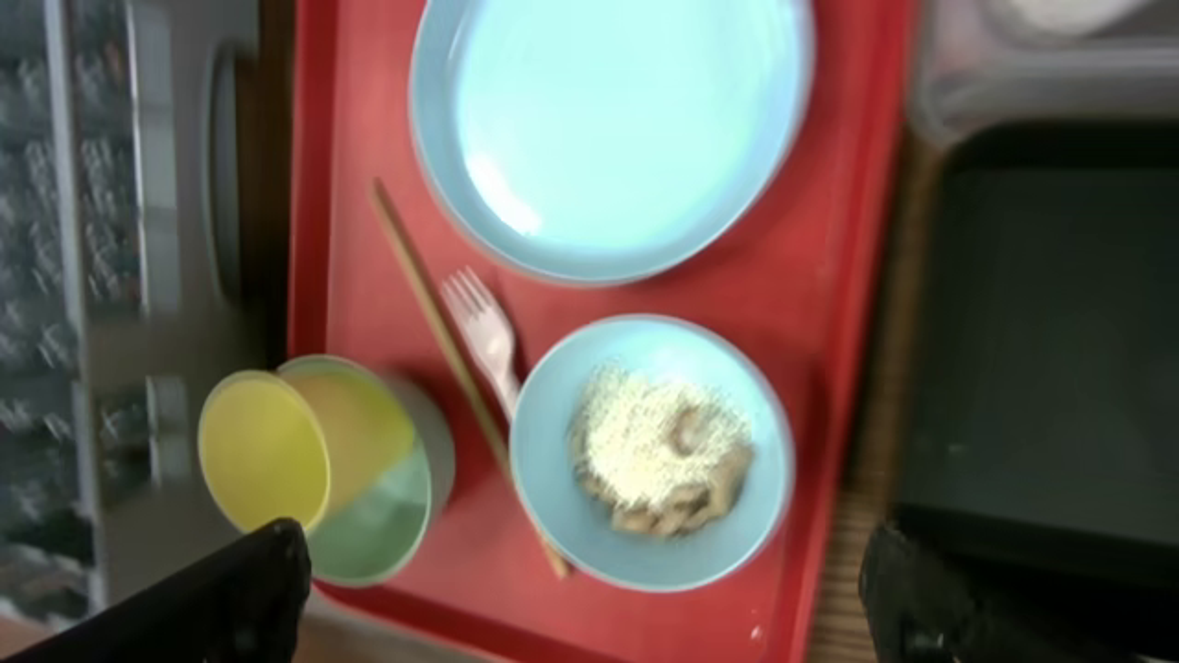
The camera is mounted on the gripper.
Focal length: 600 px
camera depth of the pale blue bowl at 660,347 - 0.267 metres
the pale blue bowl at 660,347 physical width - 0.120 metres
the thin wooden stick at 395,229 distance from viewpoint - 0.329 metres
